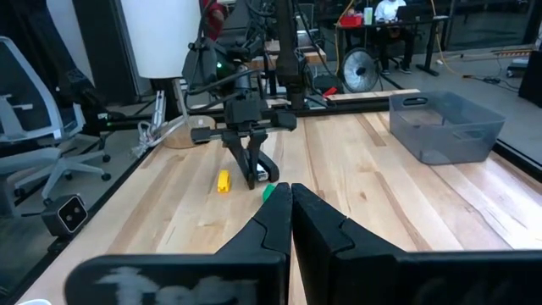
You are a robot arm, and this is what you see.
As far as I can tell, the spot at pixel [403, 83] is 3.49 m from the camera.
Relative to the camera, the spot at pixel [446, 27] is deeper than the spot at pixel [127, 24] by 3.14 m.
Of the spot at pixel [179, 35] and the spot at pixel [111, 159], the lower depth value goes to the spot at pixel [179, 35].
The distance between the camera and the spot at pixel [168, 172] comes out to 0.57 m.
Measured point to point, the spot at pixel [76, 186] and the spot at pixel [111, 159] are 0.42 m apart.
Relative to the camera, the spot at pixel [76, 186] sits at a depth of 2.15 m.
